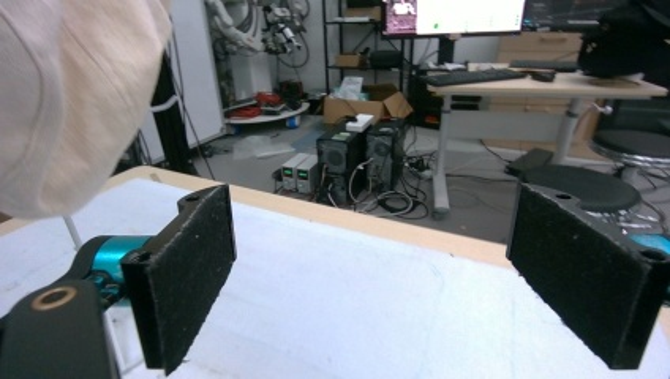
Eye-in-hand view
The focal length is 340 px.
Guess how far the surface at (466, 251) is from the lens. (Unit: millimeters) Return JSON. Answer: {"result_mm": 454}
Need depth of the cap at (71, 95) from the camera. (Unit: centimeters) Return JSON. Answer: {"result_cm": 16.2}
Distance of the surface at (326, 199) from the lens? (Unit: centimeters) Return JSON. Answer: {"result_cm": 179.8}
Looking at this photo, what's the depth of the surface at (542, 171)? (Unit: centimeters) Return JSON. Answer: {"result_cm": 114.1}
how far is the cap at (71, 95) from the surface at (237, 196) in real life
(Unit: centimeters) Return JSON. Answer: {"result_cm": 45.5}
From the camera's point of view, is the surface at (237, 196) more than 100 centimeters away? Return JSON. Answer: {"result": false}
